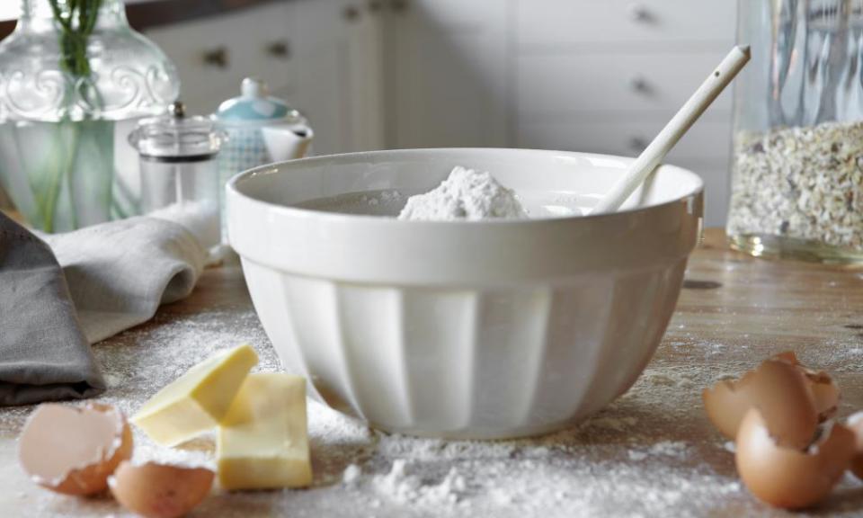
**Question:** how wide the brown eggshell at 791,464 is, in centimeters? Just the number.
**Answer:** 4.7

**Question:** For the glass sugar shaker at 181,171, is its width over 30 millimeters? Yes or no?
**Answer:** yes

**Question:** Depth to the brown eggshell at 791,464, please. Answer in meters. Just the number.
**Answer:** 0.739

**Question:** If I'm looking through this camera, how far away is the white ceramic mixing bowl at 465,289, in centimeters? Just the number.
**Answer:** 75.8

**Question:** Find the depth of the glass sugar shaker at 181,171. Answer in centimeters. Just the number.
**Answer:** 136.2

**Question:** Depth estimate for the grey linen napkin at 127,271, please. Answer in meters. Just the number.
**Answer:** 1.124

